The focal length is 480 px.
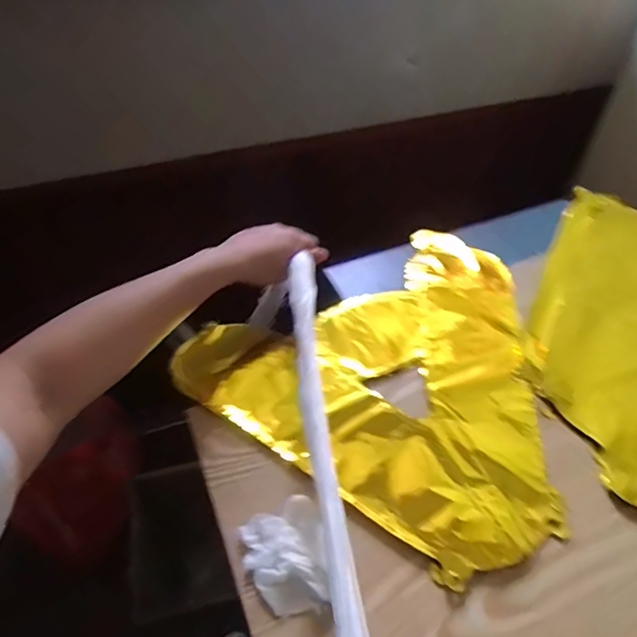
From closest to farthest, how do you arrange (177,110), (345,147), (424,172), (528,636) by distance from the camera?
(528,636) < (177,110) < (345,147) < (424,172)

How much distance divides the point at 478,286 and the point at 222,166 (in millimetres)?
562

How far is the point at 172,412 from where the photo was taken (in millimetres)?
891

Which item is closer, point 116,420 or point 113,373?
point 113,373

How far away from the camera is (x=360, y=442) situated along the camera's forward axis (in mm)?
438

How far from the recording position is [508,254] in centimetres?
66.3

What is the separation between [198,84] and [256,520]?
2.624 ft

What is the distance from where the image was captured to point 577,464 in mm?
430

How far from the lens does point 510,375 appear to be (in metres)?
0.488

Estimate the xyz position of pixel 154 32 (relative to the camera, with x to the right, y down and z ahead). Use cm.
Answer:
(-25.1, -43.8, 73.6)

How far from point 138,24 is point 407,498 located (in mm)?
729

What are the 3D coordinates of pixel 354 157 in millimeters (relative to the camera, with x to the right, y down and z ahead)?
(79, -353, 1051)

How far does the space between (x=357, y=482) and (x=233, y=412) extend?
0.135 meters

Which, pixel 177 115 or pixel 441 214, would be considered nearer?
pixel 177 115

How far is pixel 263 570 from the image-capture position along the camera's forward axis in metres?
0.366

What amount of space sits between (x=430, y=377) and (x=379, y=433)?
0.087 m

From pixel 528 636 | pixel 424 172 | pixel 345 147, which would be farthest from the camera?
pixel 424 172

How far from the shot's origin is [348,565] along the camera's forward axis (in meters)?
0.323

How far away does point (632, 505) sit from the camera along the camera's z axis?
404mm

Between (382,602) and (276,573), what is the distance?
81 millimetres

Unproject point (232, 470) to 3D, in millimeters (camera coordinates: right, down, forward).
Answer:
(-77, 135, 427)

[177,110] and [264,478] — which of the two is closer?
[264,478]

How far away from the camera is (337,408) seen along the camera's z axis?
0.456 m
